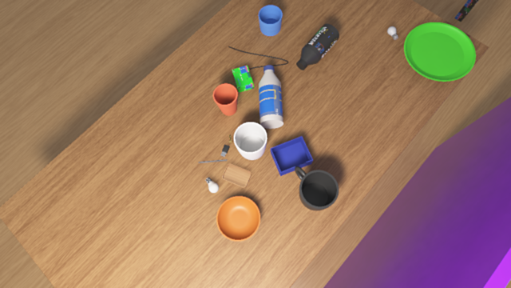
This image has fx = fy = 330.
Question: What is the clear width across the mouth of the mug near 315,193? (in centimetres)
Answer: 8.1

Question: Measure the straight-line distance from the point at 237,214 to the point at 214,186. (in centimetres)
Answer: 9.3

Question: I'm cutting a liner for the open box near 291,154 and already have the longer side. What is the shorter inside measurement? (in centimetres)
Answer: 6.7

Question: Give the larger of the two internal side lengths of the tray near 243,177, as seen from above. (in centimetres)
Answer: 6.6

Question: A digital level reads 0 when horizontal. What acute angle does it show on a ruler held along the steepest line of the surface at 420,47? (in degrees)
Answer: 0

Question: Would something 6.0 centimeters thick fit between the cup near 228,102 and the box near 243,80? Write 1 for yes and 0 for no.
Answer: 0

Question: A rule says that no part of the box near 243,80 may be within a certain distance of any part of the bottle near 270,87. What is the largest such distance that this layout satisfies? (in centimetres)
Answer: 1.6

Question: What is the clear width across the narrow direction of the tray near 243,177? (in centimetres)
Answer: 4.3

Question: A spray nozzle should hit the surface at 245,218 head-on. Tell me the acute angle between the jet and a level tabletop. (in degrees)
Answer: 90

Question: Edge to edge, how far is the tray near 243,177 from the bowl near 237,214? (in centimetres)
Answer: 3.3

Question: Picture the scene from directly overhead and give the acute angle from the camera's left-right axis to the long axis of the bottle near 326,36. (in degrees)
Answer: 50

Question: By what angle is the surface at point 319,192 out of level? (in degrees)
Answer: 0

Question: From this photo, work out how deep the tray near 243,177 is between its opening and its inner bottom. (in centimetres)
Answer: 0.8

